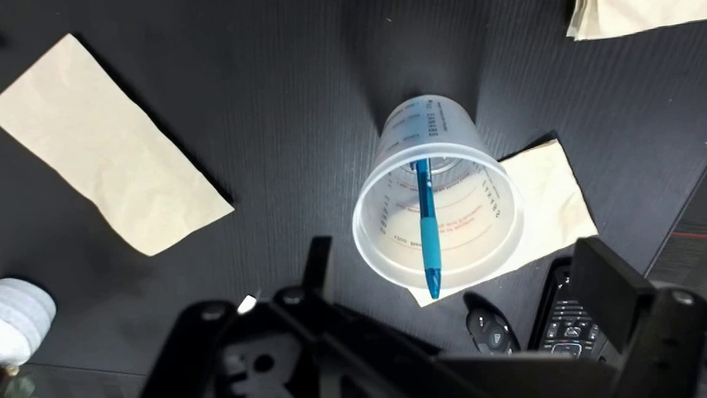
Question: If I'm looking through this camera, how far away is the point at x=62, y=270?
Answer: 17.2 inches

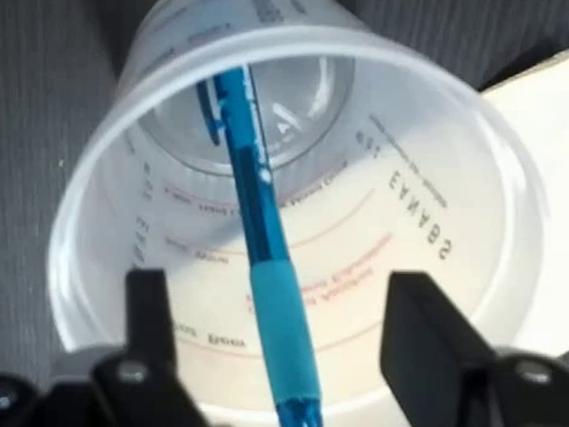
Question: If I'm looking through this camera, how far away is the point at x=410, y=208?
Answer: 9.1 inches

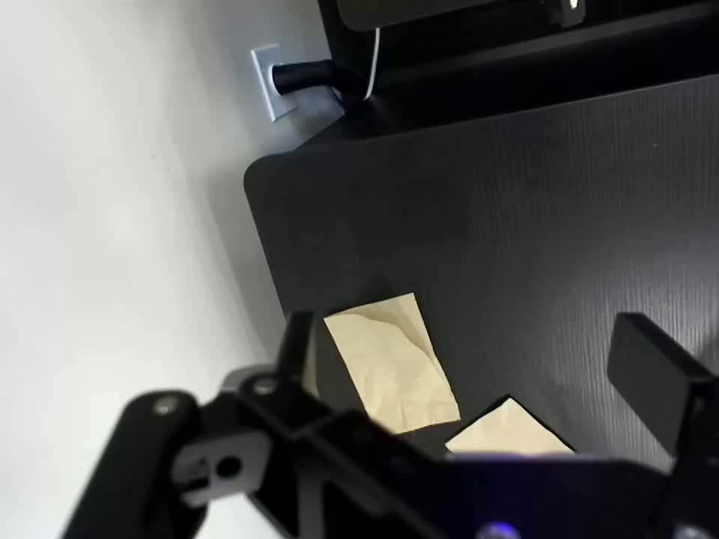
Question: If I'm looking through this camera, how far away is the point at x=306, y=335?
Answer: 5.5 inches

